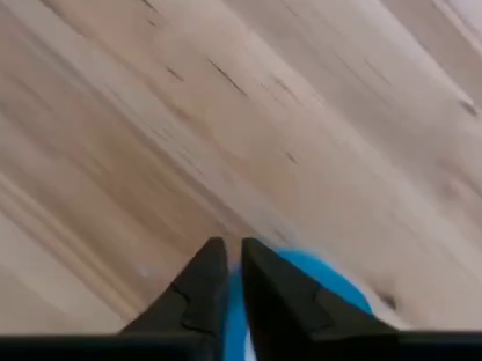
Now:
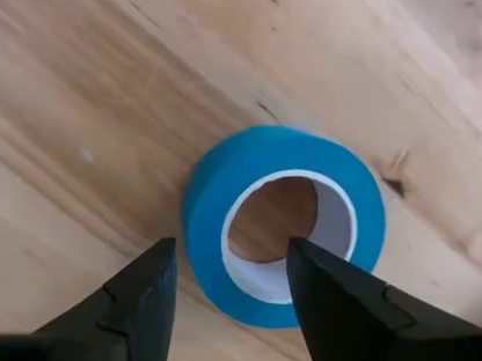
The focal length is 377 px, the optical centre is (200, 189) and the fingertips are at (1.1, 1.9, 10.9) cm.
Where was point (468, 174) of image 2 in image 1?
[449, 292]
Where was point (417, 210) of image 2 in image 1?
[407, 320]
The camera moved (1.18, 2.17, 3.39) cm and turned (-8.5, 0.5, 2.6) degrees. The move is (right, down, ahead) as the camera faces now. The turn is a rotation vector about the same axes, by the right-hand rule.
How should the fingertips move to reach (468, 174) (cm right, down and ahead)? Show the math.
In image 1: (449, 292)
Lens distortion: small
With the camera's turn undone = (449, 292) rotated by (8.5, -0.5, -2.6) degrees = (441, 223)
Parallax in y = 223 - 174 = 49 px
Pixels from centre = 223 - 189 = 34 px
Depth = (focal length · move down - pixels from centre · move ahead) / parallax = (377 · 2.17 - 34 · 3.39) / 49 = (818.09 - 115.26) / 49 = 702.83 / 49 = 14.3 cm
Right of the camera = (x - centre x) · depth / focal length = (468 - 200) · 14.3 / 377 = 10.2 cm
Down from the camera = (y - centre y) · depth / focal length = (174 - 189) · 14.3 / 377 = -0.6 cm
Offset = (right, down, depth) - fingertips = (10.2, -0.6, 14.3) - (1.1, 1.9, 10.9) = (9.1, -2.5, 3.4) cm
Would closing now pinch that exact spot? no
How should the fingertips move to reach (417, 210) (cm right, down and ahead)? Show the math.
In image 1: (407, 320)
Lens distortion: small
With the camera's turn undone = (407, 320) rotated by (8.5, -0.5, -2.6) degrees = (399, 251)
Parallax in y = 251 - 210 = 41 px
Pixels from centre = 251 - 189 = 62 px
Depth = (focal length · move down - pixels from centre · move ahead) / parallax = (377 · 2.17 - 62 · 3.39) / 41 = (818.09 - 210.18) / 41 = 607.91 / 41 = 14.8 cm
Right of the camera = (x - centre x) · depth / focal length = (417 - 200) · 14.8 / 377 = 8.5 cm
Down from the camera = (y - centre y) · depth / focal length = (210 - 189) · 14.8 / 377 = 0.8 cm
Offset = (right, down, depth) - fingertips = (8.5, 0.8, 14.8) - (1.1, 1.9, 10.9) = (7.4, -1.1, 3.9) cm
Would closing now pinch that exact spot? no
